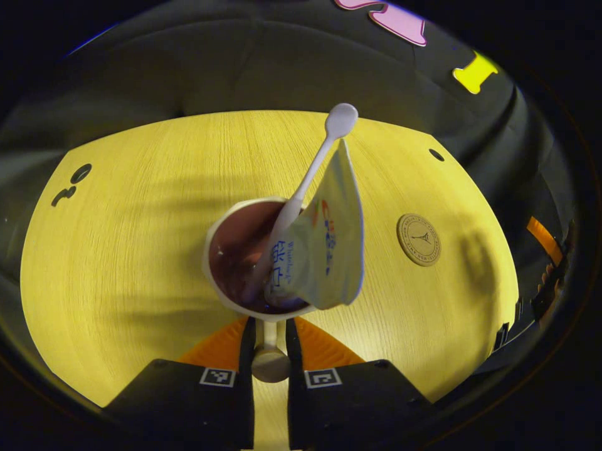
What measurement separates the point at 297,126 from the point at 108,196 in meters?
0.35

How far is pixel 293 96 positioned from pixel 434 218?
14.74 inches

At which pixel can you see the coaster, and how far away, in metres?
(419, 238), 0.265 metres

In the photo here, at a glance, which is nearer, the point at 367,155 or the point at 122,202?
the point at 122,202

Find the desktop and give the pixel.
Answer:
(123, 250)

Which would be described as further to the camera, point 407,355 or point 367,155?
point 367,155

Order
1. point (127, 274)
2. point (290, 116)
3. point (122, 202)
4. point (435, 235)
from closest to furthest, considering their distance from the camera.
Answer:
point (127, 274), point (122, 202), point (435, 235), point (290, 116)

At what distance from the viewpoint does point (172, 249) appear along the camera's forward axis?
17.8 cm

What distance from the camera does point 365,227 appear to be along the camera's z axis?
0.25 meters

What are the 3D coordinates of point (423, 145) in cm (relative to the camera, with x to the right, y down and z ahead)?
(36.5, -26.3, 46.1)

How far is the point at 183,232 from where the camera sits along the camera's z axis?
190 millimetres

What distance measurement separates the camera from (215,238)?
0.368 feet

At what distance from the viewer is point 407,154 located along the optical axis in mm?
396

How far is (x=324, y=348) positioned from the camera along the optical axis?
0.09 meters

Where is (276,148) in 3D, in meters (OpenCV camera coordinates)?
(-0.036, -0.139, 0.295)

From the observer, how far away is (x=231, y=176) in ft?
0.81

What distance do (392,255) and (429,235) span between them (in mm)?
98

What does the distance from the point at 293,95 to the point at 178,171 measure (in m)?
0.28

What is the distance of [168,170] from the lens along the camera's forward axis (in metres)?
0.23
